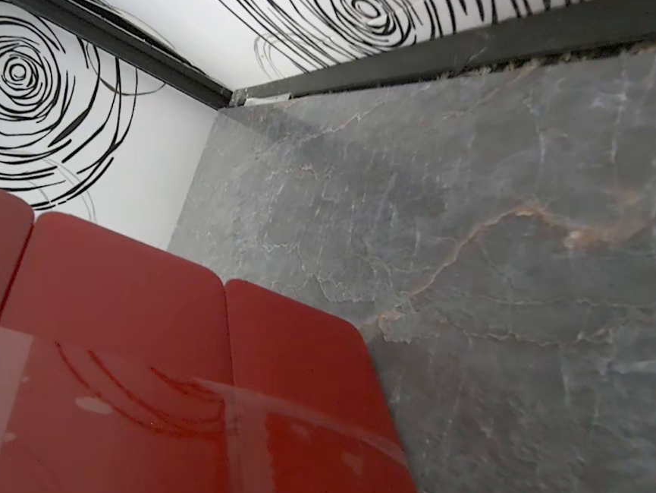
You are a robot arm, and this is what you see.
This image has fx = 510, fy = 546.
Prompt: What distance is point 399,216 from the camera at?
[A] 438 mm [B] 265 mm
Response: B

Prompt: Which one is closer up, point 34,391 or point 142,178?
[A] point 34,391 [B] point 142,178
Response: A

Prompt: how far past point 518,93 is point 253,197, depth-wise
[A] 118 mm [B] 487 mm [C] 240 mm
Response: C

